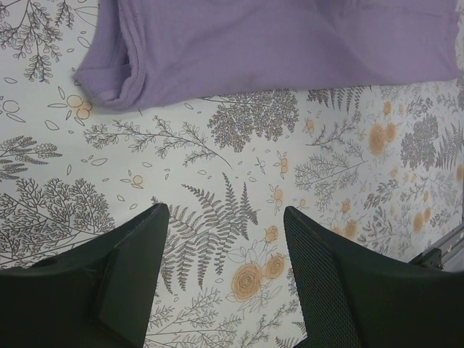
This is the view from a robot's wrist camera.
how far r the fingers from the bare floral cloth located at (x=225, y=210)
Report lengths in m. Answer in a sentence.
I'd put it at 0.128 metres.
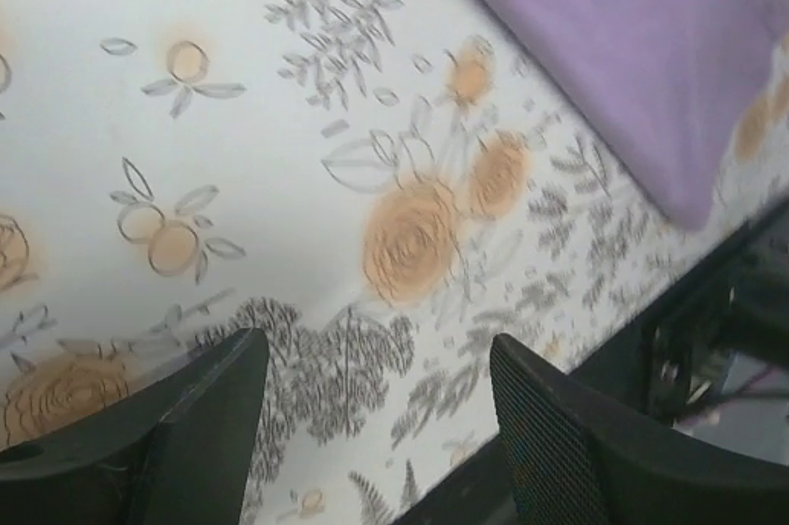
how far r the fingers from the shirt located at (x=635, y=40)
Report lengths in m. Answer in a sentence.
I'd put it at 0.174 metres.
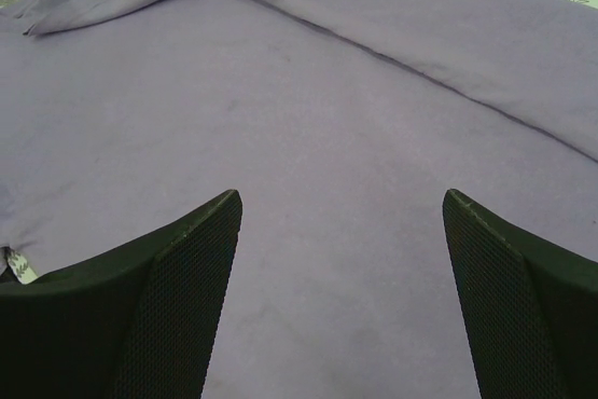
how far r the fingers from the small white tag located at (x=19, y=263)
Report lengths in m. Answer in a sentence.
I'd put it at 0.341 metres.
